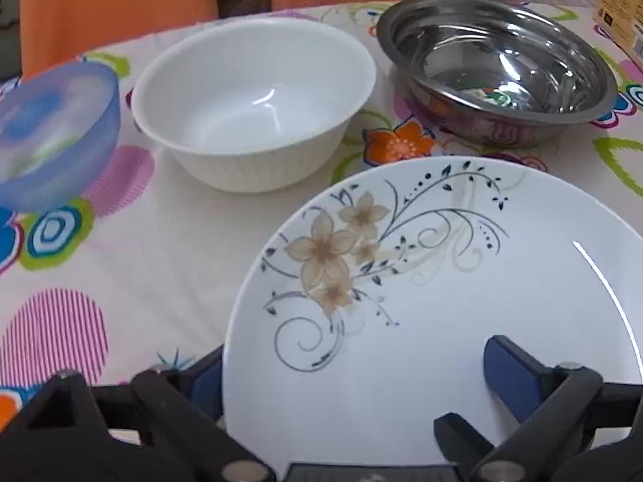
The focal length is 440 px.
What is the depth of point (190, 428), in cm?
7.0
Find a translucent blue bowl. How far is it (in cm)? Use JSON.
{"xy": [46, 140], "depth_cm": 21.5}
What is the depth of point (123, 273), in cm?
17.1
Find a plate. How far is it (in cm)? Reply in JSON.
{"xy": [367, 313], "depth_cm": 16.1}
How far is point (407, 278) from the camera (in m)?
0.167
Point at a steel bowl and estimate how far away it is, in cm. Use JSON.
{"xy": [495, 73], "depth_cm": 26.0}
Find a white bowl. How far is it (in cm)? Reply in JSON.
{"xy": [252, 103], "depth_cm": 23.6}
